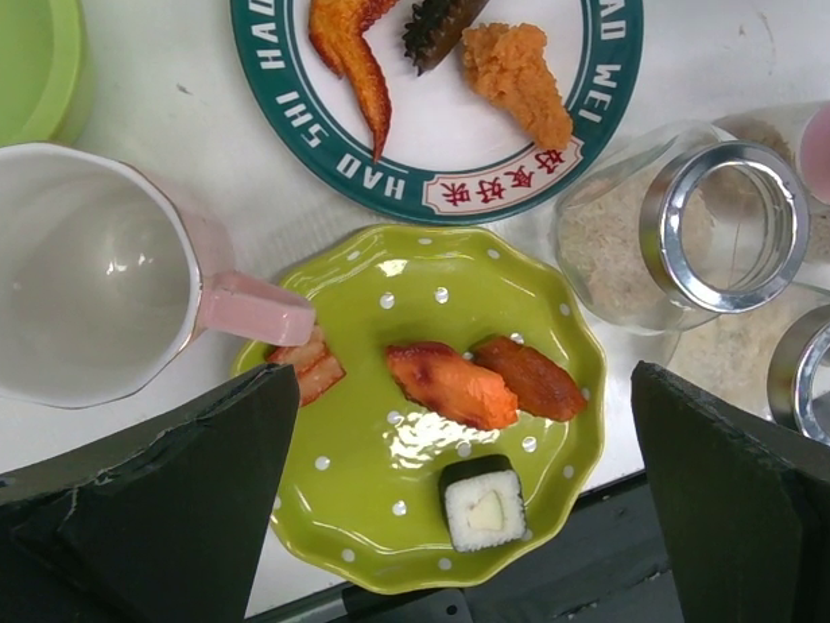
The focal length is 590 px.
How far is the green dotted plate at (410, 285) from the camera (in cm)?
31.2
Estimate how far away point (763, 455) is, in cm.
8.6
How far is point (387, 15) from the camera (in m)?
0.29
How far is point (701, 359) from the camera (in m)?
0.29
